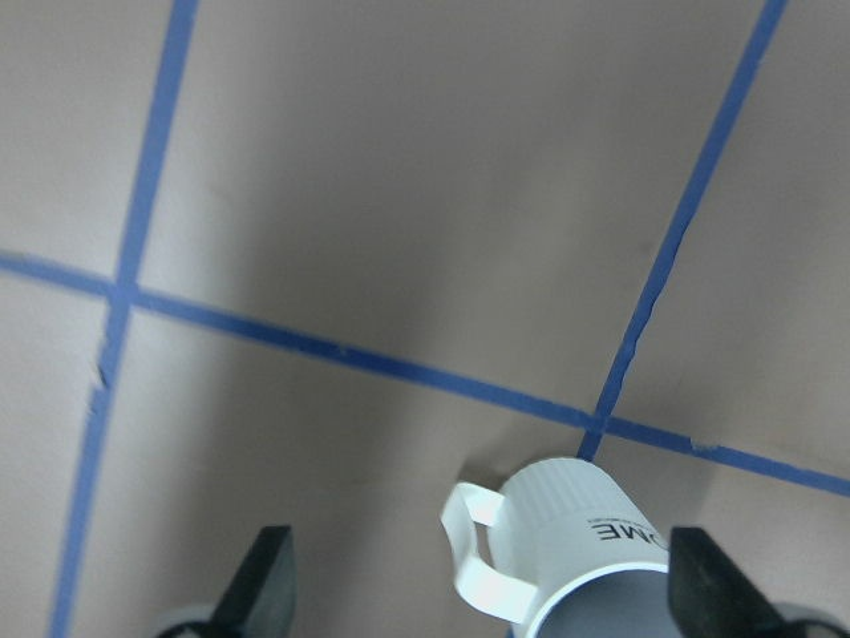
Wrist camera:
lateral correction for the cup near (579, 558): right
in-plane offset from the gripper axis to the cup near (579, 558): 48 millimetres to the right; 48 millimetres down
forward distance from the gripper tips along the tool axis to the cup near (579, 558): 84 millimetres
